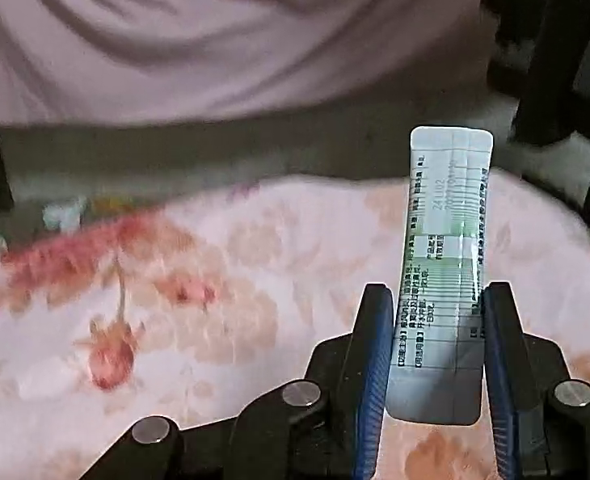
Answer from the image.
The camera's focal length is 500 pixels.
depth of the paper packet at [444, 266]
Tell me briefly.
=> The camera is 11.8 cm from the paper packet at [444, 266].
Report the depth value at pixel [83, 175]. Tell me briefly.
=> Roughly 120.8 cm from the viewpoint.
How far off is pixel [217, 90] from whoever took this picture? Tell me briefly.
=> Pixel [217, 90] sits about 100.0 cm away.
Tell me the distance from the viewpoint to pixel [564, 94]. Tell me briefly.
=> It's roughly 49.2 cm from the lens.
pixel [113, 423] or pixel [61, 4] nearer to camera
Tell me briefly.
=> The closer one is pixel [113, 423].
